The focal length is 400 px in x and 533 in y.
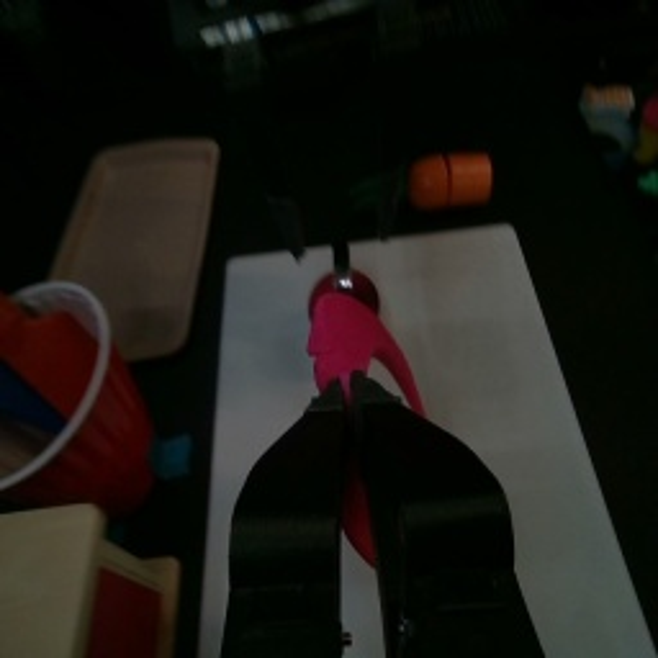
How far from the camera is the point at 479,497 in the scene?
0.073m

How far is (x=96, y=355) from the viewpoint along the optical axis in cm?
24.5

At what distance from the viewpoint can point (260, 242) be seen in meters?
0.384

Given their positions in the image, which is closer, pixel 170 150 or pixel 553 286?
pixel 553 286

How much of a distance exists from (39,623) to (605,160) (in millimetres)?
518

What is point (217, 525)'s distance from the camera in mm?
277

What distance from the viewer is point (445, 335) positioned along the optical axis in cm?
33.1

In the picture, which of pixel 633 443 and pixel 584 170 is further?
pixel 584 170

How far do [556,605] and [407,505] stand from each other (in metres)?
0.237

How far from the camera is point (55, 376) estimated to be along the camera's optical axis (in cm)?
22.9

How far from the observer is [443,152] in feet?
1.388

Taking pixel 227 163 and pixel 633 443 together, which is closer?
pixel 633 443

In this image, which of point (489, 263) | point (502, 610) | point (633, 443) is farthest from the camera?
point (489, 263)

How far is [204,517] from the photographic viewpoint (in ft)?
0.918

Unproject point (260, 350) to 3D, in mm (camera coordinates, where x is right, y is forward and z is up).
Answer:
(-59, 334, -10)

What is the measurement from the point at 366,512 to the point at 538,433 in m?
0.223

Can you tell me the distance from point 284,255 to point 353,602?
227mm

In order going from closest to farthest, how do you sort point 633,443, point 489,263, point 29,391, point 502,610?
1. point 502,610
2. point 29,391
3. point 633,443
4. point 489,263

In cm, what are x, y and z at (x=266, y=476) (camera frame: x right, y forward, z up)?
(-1.3, 8.1, -2.2)

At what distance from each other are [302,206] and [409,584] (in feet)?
1.168

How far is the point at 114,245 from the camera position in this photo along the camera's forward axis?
393 mm

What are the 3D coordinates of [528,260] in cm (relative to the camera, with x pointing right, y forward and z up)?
(17.6, 35.9, 5.0)

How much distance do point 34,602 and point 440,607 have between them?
184mm
